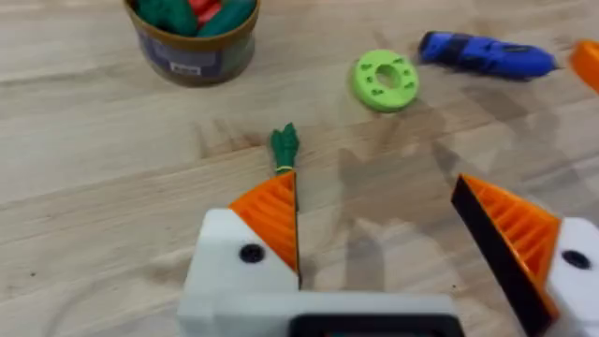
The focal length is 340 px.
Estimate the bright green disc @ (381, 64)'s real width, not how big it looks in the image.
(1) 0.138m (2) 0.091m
2
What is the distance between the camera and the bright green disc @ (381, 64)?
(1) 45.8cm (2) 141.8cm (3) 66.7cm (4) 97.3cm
1
